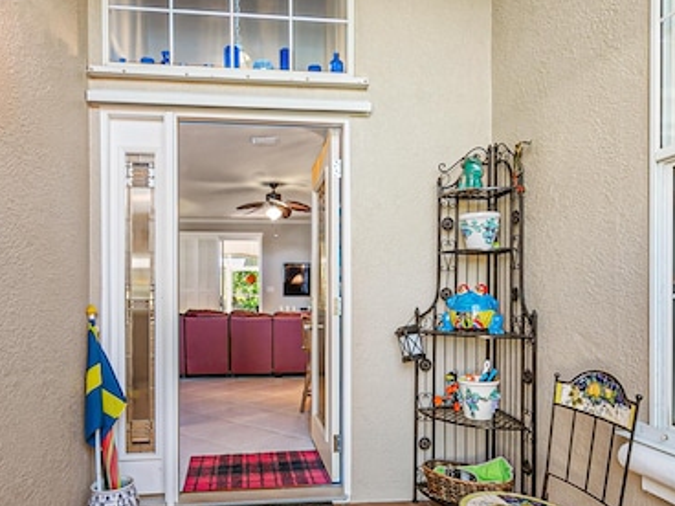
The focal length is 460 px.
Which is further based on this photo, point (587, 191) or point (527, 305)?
point (527, 305)

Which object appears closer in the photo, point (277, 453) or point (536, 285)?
point (536, 285)

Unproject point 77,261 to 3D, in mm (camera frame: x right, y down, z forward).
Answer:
(-1273, 42, 2136)

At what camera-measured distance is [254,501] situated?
8.06ft

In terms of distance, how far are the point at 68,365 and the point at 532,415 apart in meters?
2.22

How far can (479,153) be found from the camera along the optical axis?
2673 mm

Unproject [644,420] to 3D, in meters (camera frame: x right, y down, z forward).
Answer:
(1.08, 0.60, 1.71)

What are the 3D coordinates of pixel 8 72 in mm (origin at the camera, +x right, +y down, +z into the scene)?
(-1180, -643, 1571)

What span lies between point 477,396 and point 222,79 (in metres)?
2.11

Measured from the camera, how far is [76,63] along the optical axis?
85.8 inches

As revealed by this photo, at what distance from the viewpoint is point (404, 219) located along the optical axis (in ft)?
8.60

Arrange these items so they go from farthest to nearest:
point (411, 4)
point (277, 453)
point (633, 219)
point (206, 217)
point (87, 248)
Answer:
point (206, 217), point (277, 453), point (411, 4), point (87, 248), point (633, 219)

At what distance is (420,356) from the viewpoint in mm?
2549

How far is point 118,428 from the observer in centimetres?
232

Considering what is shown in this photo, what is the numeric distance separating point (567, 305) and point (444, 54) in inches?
60.1

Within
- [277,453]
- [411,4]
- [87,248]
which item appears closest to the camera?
[87,248]

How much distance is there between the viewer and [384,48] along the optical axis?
2646mm

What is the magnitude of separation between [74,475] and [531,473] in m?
2.19

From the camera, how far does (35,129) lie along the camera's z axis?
176 cm

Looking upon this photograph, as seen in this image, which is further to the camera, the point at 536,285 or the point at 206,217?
the point at 206,217

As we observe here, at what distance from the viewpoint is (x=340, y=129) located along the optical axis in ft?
8.58

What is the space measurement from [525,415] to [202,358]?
14.9 ft

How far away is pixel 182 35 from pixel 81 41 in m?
0.57
